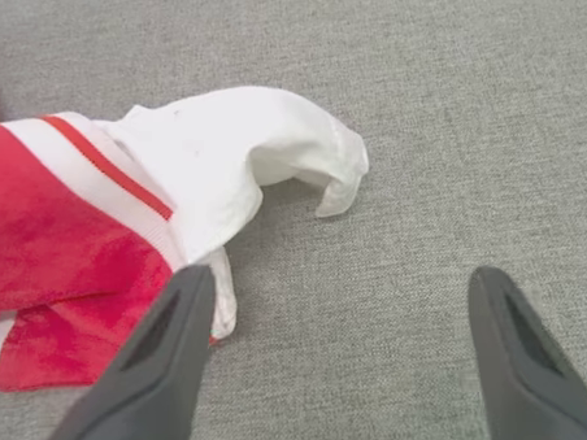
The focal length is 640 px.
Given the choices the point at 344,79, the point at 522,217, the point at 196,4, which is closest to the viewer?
the point at 522,217

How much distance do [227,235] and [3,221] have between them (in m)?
0.060

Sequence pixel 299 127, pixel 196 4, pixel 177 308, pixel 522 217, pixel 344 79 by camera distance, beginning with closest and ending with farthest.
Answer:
1. pixel 177 308
2. pixel 299 127
3. pixel 522 217
4. pixel 344 79
5. pixel 196 4

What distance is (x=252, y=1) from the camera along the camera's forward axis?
11.48 inches

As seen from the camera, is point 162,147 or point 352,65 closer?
point 162,147

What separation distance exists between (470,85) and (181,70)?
0.393ft

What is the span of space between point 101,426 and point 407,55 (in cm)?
20.7

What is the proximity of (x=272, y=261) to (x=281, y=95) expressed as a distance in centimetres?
5.7

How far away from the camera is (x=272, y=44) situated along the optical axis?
0.883 ft

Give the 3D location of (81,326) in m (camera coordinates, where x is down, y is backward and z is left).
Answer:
(0.031, -0.193, 0.062)

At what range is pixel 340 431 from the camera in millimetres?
178

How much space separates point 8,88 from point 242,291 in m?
0.155

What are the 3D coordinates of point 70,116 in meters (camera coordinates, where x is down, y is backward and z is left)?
(-0.030, -0.184, 0.063)

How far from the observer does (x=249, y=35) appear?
27.6 cm

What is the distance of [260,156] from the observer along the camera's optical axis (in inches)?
6.89

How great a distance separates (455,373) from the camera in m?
0.180

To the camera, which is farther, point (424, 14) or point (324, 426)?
point (424, 14)

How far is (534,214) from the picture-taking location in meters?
0.201

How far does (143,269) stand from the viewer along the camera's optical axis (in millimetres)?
193

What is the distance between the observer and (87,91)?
0.271m

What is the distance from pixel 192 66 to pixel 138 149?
0.096 metres

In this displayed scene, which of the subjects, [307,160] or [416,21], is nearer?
[307,160]

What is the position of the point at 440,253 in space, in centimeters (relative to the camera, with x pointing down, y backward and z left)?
(1.1, -19.9, -4.6)
